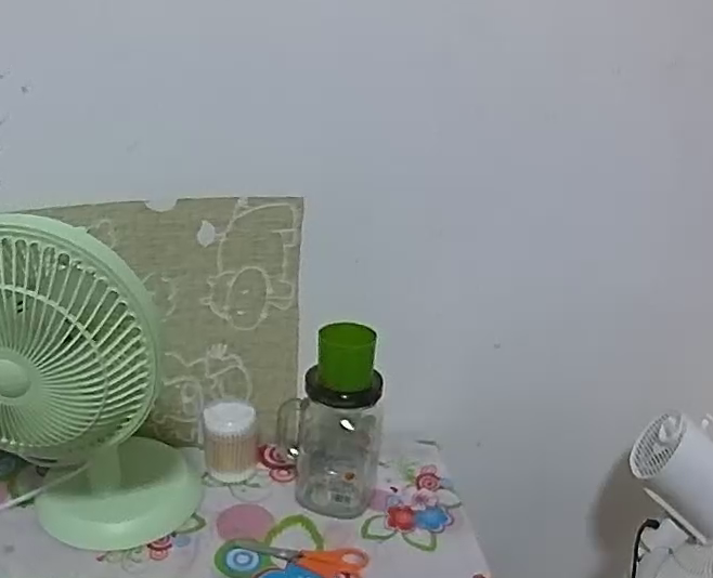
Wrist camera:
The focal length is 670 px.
1. Quick one: depth of the surface at (661, 49), in inches? No need to be exact. Digits only.
27
2. Hey, which is nearer the camera, the surface at (401, 531) or the surface at (708, 312)?
surface at (401, 531)
3. quick q: the surface at (639, 61) under 18 inches from the cam?
no
4. How far is the surface at (596, 201) located from the surface at (639, 61), in inches? No need to be exact. Digits only.
7
5. Work out how far the surface at (189, 241) is from the camera's viewpoint. In inches, please. No need to be exact. Digits only.
26
6. Length of the straight line joining the surface at (708, 312) and the surface at (189, 241), in inches? No need to be exact. Digits only.
26
7. Which object, the surface at (596, 201) or the surface at (308, 4), has more distance to the camera?
surface at (596, 201)
